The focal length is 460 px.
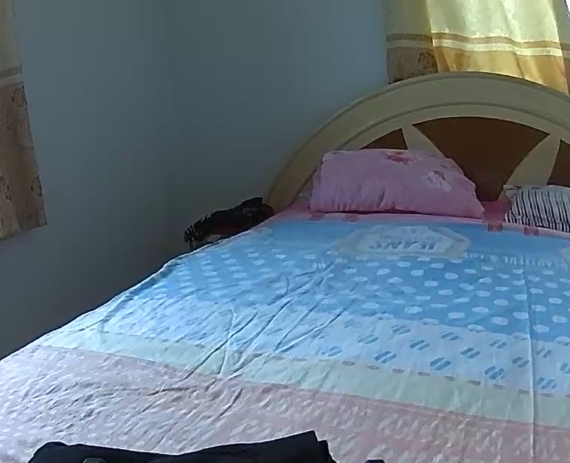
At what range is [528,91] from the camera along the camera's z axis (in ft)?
5.26

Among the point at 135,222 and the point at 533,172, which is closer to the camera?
the point at 533,172

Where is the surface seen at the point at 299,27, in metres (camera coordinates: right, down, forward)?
(0.090, -0.963, 1.974)

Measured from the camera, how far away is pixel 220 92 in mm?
2189

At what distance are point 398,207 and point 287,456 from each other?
1.23 meters

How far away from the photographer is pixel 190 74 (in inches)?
87.58

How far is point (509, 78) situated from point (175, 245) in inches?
69.37

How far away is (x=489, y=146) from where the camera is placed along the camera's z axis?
1719mm

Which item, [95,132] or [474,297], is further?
[95,132]

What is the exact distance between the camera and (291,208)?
1.83m

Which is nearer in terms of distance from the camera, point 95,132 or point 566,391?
point 566,391

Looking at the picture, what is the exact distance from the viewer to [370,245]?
1.15 metres

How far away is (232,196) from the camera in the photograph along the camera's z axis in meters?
2.27

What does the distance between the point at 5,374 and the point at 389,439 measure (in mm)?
577

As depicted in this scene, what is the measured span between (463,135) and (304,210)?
2.440 feet

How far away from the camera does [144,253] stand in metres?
2.05

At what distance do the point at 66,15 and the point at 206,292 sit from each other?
1502 millimetres

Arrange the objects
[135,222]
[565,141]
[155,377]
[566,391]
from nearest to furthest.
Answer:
[566,391], [155,377], [565,141], [135,222]

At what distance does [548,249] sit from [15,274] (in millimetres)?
1684

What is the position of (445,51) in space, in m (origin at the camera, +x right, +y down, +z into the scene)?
(0.676, -0.791, 1.742)

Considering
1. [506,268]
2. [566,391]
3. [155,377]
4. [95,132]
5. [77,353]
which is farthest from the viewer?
[95,132]

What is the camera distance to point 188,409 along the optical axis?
48.8cm

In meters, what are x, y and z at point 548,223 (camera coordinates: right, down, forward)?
(0.897, -0.083, 1.374)
